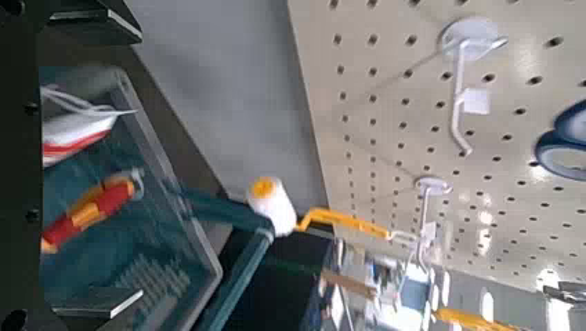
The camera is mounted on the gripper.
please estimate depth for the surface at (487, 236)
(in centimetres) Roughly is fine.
38 centimetres
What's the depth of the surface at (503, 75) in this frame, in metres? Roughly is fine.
0.22 metres
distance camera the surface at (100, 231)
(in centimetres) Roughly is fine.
40 centimetres
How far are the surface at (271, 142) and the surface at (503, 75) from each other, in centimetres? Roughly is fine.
30 centimetres
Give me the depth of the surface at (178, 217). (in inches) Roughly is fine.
14 inches
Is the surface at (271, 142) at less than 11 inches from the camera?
no
